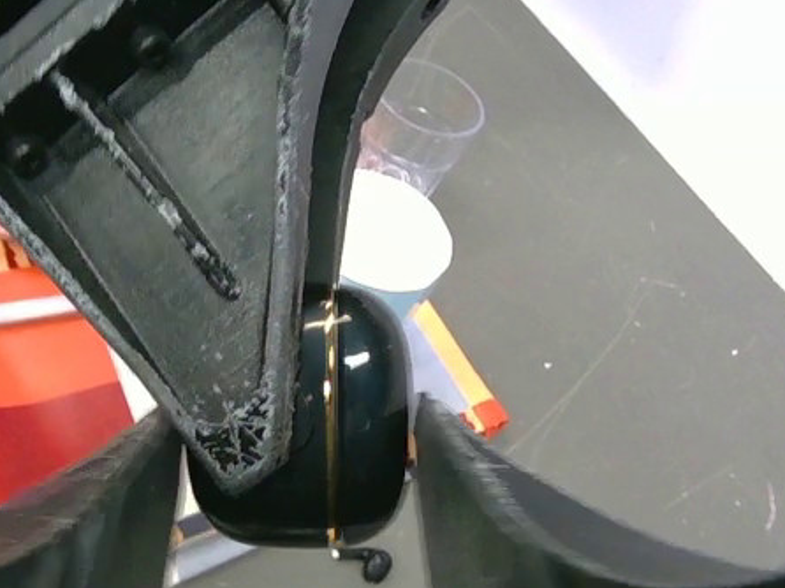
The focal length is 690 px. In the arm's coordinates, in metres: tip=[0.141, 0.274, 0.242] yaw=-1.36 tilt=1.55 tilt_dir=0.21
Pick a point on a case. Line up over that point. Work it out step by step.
Case: at (354, 423)
Where the gripper would land: (301, 416)
Error right in the picture ≈ 0.006 m
Error up in the picture ≈ -0.010 m
Picture right, in the arm's axes = (cos(yaw), sin(yaw)) = (cos(-1.36), sin(-1.36)) = (0.209, -0.978)
Picture up, in the arm's axes = (-sin(yaw), cos(yaw)) = (0.978, 0.209)
Move = error right × picture right + error up × picture up = 0.006 × (0.209, -0.978) + (-0.010) × (0.978, 0.209) = (-0.009, -0.008) m
Target = tip + move = (0.141, 0.274) + (-0.009, -0.008) = (0.132, 0.266) m
Length of the move = √((-0.009)² + (-0.008)²) = 0.012 m
Lined up before the move (within 0.02 m)? 0.012 < 0.02, so yes
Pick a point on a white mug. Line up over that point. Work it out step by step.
White mug: at (391, 240)
Where the gripper would land: (301, 416)
Error right in the picture ≈ 0.082 m
Error up in the picture ≈ 0.195 m
Picture right, in the arm's axes = (cos(yaw), sin(yaw)) = (cos(-1.36), sin(-1.36)) = (0.209, -0.978)
Picture up, in the arm's axes = (-sin(yaw), cos(yaw)) = (0.978, 0.209)
Move = error right × picture right + error up × picture up = 0.082 × (0.209, -0.978) + 0.195 × (0.978, 0.209) = (0.208, -0.039) m
Target = tip + move = (0.141, 0.274) + (0.208, -0.039) = (0.349, 0.235) m
Length of the move = √(0.208² + (-0.039)²) = 0.212 m
Lined up before the move (within 0.02 m)? 0.212 ≥ 0.02, so no
